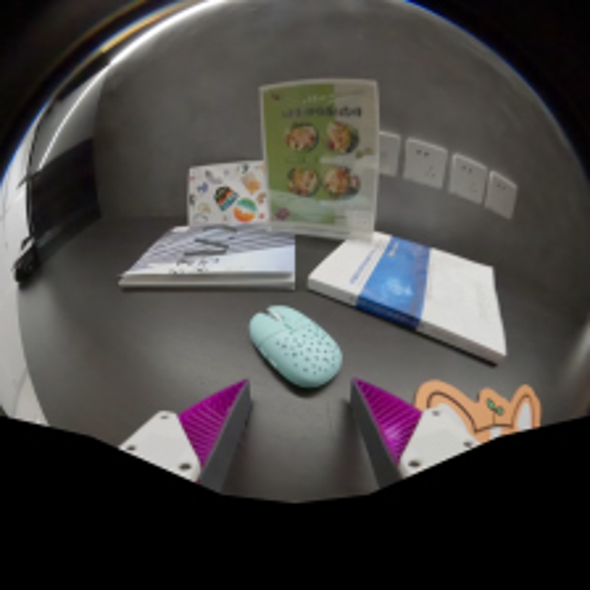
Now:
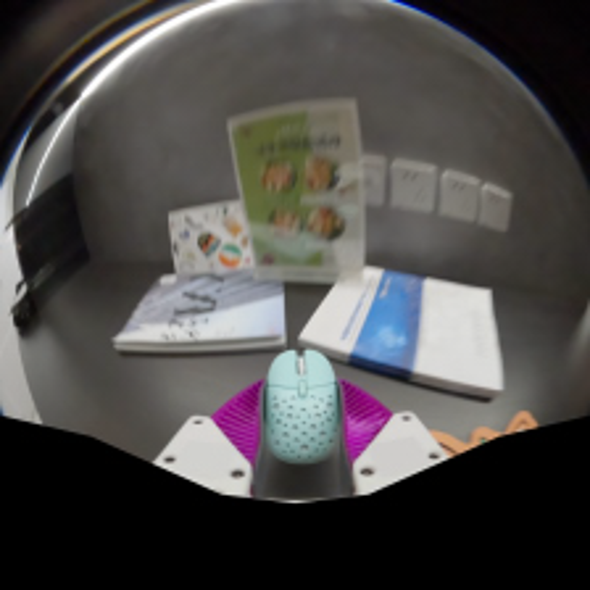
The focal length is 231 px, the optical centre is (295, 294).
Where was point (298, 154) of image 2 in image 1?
[319, 118]
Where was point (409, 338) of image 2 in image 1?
[416, 291]
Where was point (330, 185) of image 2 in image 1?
[349, 149]
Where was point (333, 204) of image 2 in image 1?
[350, 166]
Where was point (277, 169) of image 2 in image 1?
[301, 131]
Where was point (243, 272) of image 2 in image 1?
[256, 226]
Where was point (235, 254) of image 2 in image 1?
[250, 209]
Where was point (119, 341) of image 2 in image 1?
[125, 276]
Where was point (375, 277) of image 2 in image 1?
[383, 240]
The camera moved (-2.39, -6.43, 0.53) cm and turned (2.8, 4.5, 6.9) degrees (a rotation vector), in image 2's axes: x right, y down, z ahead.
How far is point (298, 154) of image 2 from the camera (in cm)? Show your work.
In image 1: (319, 118)
Lens distortion: too large to triangulate
Estimated depth ≈ 31.0 cm
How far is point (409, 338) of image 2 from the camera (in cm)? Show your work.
In image 1: (416, 291)
Lens distortion: too large to triangulate
Estimated depth ≈ 27.9 cm
